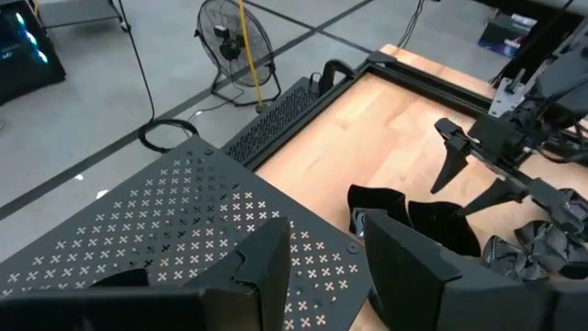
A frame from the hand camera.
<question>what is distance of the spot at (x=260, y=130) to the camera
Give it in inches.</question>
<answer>about 38.0 in</answer>
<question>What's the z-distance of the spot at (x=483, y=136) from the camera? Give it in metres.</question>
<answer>about 0.369 m</answer>
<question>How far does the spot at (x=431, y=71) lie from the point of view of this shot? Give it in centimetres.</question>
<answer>about 73.8 cm</answer>
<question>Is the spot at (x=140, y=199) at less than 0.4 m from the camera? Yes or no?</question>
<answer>yes</answer>
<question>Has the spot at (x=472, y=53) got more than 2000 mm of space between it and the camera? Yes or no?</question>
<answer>yes</answer>
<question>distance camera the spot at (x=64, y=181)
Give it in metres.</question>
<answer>about 1.429 m</answer>
